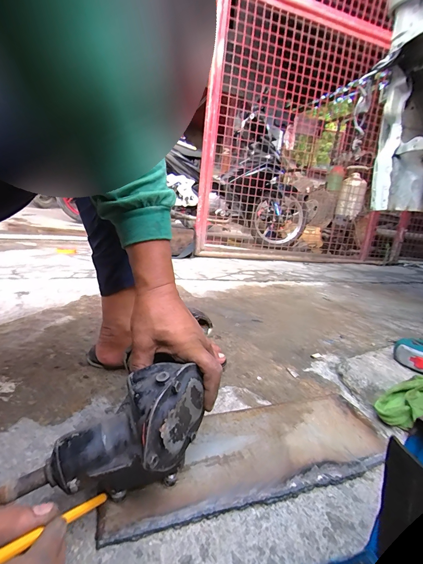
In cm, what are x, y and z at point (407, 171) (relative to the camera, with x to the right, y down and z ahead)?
(64.9, -36.7, 96.3)

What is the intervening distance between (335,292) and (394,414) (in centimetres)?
91.7

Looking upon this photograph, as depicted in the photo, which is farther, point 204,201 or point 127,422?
point 204,201

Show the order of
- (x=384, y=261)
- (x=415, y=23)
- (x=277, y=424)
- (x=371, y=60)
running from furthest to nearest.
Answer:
(x=384, y=261), (x=371, y=60), (x=415, y=23), (x=277, y=424)

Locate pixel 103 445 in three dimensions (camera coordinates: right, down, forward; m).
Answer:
(-0.094, 0.143, 0.256)

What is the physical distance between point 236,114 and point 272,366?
1.558 metres

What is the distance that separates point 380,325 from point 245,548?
0.833 m

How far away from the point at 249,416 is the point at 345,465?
0.438ft

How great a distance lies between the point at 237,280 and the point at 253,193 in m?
0.768

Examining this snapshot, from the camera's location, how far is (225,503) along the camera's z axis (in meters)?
0.301

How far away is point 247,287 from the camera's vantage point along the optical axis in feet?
3.900

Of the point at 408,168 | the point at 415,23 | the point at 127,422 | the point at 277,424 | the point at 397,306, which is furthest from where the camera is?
the point at 397,306

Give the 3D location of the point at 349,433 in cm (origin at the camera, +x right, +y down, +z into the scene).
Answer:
(20.0, 21.8, 42.0)

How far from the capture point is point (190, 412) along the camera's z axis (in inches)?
11.86

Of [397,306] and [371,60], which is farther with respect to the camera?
[371,60]

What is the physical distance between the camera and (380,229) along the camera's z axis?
8.137 ft

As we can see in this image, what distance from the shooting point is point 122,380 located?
49.3 cm

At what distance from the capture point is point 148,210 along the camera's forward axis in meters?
0.335

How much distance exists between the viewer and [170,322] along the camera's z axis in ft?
1.076

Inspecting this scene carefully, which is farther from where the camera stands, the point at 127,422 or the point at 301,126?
the point at 301,126

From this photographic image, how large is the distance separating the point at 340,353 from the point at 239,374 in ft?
0.939

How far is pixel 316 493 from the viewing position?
1.092ft

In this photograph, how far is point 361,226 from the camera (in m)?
2.442
